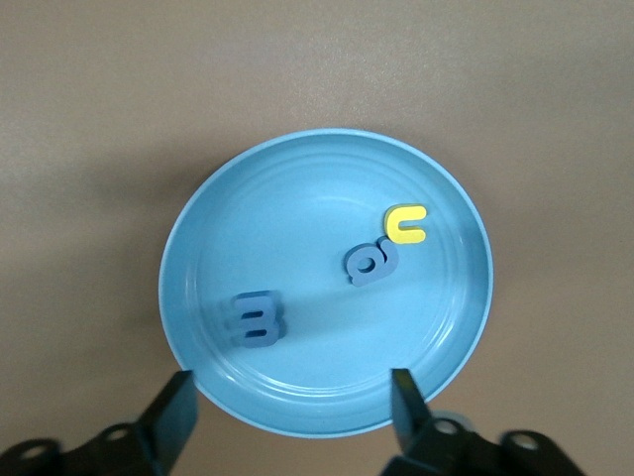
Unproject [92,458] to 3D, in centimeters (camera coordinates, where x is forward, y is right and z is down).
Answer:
(9.9, -5.9, 5.7)

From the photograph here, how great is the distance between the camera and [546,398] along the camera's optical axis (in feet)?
0.94

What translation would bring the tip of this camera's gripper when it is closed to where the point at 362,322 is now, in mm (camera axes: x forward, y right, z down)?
(88, 39, -5)

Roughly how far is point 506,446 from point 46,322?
0.26 meters

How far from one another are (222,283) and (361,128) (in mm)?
124

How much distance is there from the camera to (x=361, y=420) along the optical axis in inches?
10.05

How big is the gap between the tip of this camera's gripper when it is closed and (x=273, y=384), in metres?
0.10

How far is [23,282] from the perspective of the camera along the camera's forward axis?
0.753ft

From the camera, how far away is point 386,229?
23.0 cm

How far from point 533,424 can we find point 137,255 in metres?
0.31

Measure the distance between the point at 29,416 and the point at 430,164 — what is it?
0.30 meters

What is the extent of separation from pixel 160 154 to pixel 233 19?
82mm

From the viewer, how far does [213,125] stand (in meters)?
0.21

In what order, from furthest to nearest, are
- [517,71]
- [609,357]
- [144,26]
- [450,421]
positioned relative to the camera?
1. [609,357]
2. [517,71]
3. [144,26]
4. [450,421]

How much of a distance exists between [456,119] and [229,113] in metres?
0.13

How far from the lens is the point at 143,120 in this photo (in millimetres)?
210

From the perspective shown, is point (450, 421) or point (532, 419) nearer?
point (450, 421)

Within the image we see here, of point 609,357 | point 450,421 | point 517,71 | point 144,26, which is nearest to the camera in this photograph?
point 450,421

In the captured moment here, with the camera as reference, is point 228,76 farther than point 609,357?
No

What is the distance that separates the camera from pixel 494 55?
0.21 m

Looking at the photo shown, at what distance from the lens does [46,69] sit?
0.653 feet

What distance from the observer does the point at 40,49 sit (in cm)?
19.6

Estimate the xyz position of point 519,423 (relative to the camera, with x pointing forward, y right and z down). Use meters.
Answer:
(0.291, 0.154, 0.141)

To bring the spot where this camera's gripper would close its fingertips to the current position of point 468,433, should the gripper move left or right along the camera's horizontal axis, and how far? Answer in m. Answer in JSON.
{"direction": "right", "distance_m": 0.052}

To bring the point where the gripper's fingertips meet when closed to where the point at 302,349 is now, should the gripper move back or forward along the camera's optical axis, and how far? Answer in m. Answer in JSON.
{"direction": "forward", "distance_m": 0.090}

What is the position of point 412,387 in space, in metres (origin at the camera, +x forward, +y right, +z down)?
(0.134, 0.033, 0.052)
